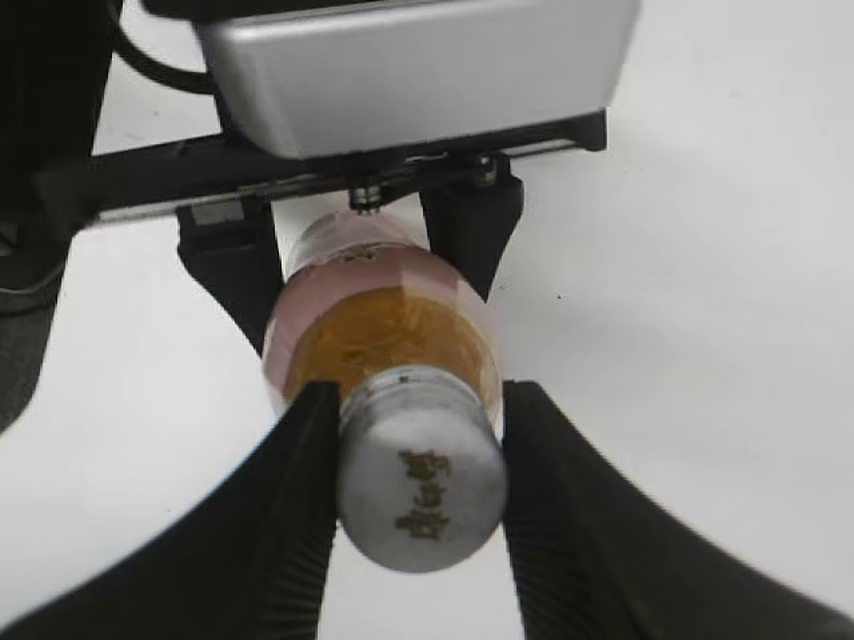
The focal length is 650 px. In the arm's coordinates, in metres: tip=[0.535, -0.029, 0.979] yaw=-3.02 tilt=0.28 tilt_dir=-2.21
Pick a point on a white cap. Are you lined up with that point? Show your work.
White cap: at (423, 487)
Spot straight below the gripper: (423, 432)
Error right in the picture: about -0.005 m
Error up in the picture: about 0.001 m
Picture right, in the arm's axes = (cos(yaw), sin(yaw)) = (cos(-3.02), sin(-3.02)) = (-0.993, -0.121)
Picture up, in the arm's axes = (-sin(yaw), cos(yaw)) = (0.121, -0.993)
Move = error right * picture right + error up * picture up = -0.005 * (-0.993, -0.121) + 0.001 * (0.121, -0.993) = (0.005, 0.000) m
Goal = tip + move = (0.535, -0.029) + (0.005, 0.000) = (0.540, -0.029) m
Distance to move = sqrt(0.005^2 + 0.000^2) = 0.005 m
Lined up (within 0.02 m)? 0.005 < 0.02, so yes
